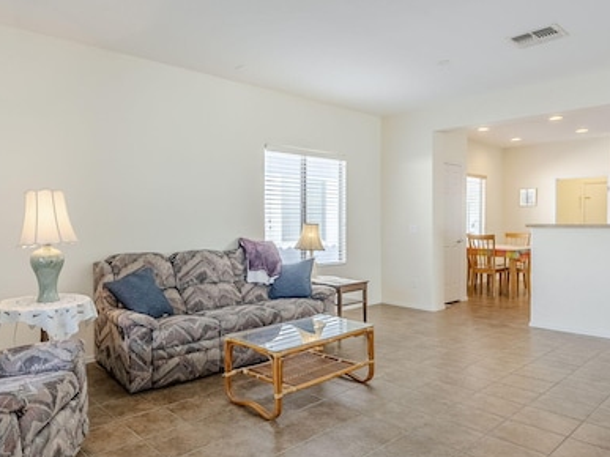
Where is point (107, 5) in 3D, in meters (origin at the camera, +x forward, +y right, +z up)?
(3.04, -1.38, 1.55)

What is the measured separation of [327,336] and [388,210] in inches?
153

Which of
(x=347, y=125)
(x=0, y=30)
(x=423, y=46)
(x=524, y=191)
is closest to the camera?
(x=0, y=30)

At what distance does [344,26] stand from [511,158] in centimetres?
767

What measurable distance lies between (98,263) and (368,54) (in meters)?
3.04

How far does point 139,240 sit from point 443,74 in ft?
11.5

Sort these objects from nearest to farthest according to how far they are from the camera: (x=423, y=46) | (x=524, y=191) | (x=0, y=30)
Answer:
(x=0, y=30), (x=423, y=46), (x=524, y=191)

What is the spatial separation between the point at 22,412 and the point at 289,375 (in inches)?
73.4

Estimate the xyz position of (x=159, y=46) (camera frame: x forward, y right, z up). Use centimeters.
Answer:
(384, -126, 157)

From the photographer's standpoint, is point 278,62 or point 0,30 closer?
point 0,30

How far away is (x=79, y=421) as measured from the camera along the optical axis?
7.23 feet

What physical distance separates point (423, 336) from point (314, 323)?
1785 millimetres

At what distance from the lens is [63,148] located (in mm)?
3614

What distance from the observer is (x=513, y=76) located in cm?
522

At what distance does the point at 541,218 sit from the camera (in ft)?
32.4

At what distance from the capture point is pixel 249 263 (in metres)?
4.74

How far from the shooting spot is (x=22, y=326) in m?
3.45

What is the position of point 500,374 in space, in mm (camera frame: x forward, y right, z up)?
(3943, 1521, -1167)

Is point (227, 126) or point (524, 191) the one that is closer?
point (227, 126)

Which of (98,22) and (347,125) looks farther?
(347,125)

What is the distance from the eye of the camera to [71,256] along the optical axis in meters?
3.67

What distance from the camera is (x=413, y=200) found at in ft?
21.9

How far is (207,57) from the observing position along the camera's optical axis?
418cm
